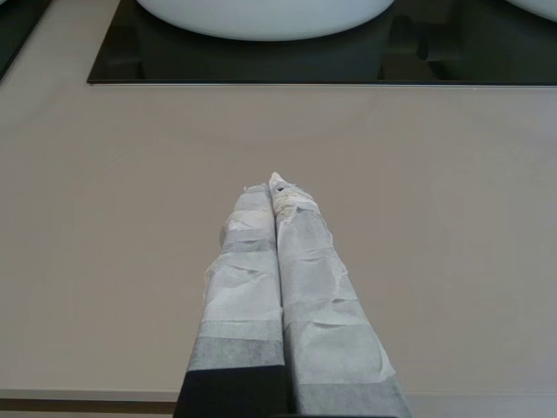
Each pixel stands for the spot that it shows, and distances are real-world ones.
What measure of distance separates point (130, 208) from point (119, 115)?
10.0 cm

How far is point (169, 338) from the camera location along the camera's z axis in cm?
23.3

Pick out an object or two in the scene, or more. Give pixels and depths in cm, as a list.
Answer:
- panels [343,60]: 40.4 cm

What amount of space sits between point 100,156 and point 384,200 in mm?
208

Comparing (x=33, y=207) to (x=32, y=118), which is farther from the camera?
(x=32, y=118)

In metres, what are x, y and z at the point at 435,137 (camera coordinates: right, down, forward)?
(0.118, -0.054, 0.346)

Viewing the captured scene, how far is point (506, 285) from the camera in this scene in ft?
0.88

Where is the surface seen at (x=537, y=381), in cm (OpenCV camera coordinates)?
(13.1, 8.8, 23.2)

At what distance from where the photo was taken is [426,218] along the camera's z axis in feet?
0.97

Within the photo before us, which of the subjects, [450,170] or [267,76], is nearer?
[450,170]

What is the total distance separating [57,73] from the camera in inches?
15.03

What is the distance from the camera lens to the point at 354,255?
0.27m

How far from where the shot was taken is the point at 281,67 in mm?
395

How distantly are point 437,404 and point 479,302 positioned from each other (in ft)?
0.22

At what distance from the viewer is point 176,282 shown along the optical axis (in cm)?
25.5

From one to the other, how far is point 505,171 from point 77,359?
0.31 meters

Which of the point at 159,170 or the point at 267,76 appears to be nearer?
the point at 159,170

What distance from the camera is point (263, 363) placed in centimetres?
7.5
